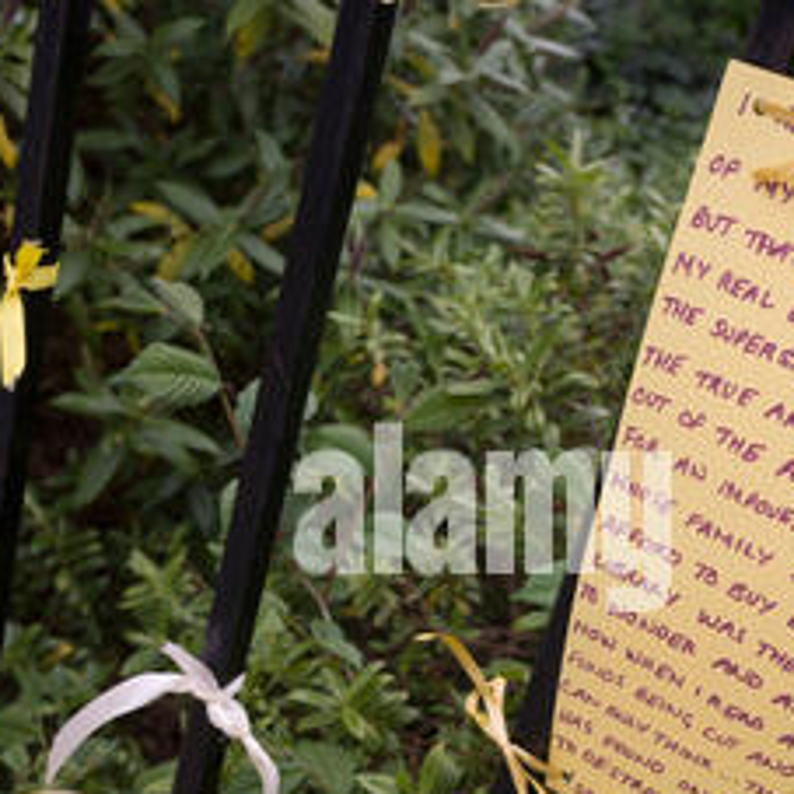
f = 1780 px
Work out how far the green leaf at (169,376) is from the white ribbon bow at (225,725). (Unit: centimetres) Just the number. 16.2
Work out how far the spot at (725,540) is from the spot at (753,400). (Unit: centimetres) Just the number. 5.0
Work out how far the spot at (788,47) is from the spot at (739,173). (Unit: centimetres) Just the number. 4.2
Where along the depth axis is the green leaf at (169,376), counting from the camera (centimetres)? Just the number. 75.6
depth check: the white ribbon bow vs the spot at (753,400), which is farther white ribbon bow
